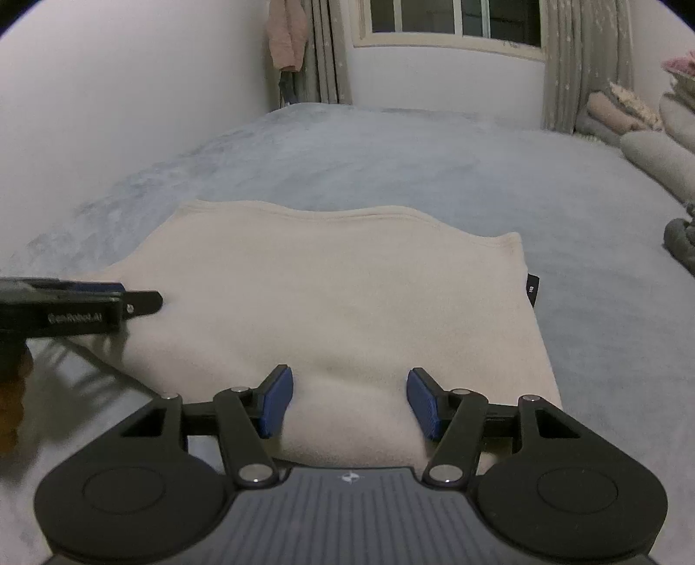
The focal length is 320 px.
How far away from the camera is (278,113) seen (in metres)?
1.076

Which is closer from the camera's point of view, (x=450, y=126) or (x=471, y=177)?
(x=471, y=177)

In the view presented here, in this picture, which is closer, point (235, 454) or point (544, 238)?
point (235, 454)

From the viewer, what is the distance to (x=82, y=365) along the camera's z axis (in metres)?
0.165

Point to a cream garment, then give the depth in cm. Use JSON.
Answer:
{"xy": [329, 296], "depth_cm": 19.7}

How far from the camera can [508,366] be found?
132 mm

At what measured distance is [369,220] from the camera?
267mm

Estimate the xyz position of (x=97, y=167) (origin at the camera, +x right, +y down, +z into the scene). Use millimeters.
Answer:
(-1048, -555, 939)

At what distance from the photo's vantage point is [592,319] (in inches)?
7.29

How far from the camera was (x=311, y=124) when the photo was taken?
2.798 ft

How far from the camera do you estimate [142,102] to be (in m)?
1.038

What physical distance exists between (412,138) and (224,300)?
601mm

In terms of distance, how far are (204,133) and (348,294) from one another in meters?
1.803

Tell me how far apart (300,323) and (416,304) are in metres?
0.068

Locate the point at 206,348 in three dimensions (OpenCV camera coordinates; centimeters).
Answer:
(-7.0, 2.3, 14.5)

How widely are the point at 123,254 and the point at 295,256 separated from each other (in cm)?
22.1

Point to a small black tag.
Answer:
(532, 288)

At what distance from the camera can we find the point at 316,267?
22.3 cm

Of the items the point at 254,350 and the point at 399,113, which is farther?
the point at 399,113
